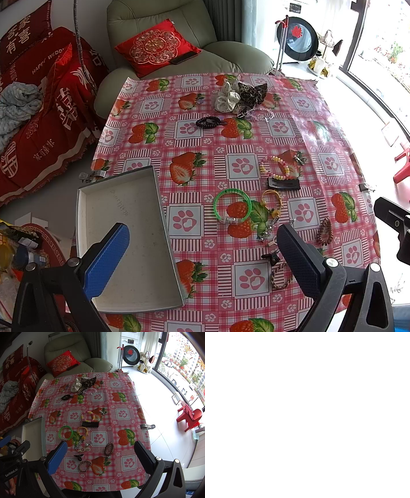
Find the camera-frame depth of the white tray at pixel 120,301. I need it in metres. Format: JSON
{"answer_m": 0.245}
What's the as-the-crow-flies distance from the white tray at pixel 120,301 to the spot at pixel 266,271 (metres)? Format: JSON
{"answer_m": 0.297}
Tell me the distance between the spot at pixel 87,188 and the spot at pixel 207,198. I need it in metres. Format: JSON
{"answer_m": 0.294}
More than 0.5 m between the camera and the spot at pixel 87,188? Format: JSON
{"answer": false}
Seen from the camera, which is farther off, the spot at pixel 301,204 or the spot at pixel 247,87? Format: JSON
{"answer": "spot at pixel 247,87"}
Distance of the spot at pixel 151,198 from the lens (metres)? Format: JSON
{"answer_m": 0.365}
